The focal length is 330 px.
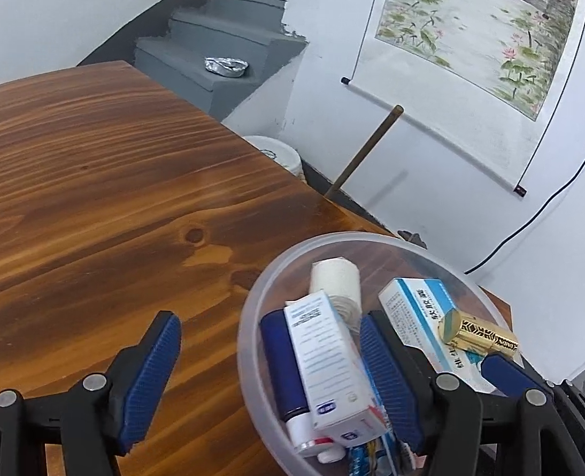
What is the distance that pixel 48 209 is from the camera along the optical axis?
0.789ft

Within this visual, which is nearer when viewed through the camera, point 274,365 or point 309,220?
point 274,365

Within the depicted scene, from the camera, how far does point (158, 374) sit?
8.7 cm

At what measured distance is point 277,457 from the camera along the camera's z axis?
0.130 meters

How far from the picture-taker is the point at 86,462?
4.4 centimetres

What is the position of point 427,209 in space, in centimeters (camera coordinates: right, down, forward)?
(49.8, -10.4, 114.1)

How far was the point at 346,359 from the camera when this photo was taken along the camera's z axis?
140 millimetres

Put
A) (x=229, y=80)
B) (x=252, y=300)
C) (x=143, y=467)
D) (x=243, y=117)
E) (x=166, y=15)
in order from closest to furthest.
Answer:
1. (x=143, y=467)
2. (x=252, y=300)
3. (x=229, y=80)
4. (x=243, y=117)
5. (x=166, y=15)

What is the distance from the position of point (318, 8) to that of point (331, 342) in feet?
4.691

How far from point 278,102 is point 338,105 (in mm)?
296

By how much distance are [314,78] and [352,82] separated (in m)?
0.199

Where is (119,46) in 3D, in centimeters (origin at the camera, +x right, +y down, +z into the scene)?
(-96.8, -109.9, 146.1)

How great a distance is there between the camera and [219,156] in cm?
37.7

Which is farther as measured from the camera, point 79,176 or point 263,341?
point 79,176

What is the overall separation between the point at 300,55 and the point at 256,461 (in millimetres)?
1466

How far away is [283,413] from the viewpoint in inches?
5.76

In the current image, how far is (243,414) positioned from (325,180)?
1315mm

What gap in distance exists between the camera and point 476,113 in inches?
34.88

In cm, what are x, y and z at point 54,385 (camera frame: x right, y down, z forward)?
(-13.9, 8.9, 14.4)

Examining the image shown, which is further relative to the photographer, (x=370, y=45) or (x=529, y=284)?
(x=370, y=45)

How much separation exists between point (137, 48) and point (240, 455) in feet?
6.626

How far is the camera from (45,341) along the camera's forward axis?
160mm

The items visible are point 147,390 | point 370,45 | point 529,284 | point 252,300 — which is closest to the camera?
point 147,390
